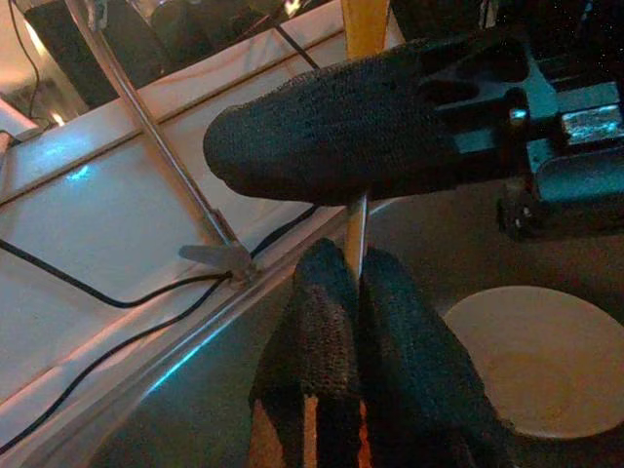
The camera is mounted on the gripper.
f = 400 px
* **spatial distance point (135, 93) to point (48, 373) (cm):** 30
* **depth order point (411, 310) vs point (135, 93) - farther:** point (135, 93)
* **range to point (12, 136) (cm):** 35
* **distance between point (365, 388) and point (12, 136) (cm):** 41
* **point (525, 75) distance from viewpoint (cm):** 7
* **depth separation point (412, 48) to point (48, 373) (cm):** 31
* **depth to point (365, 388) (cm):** 7
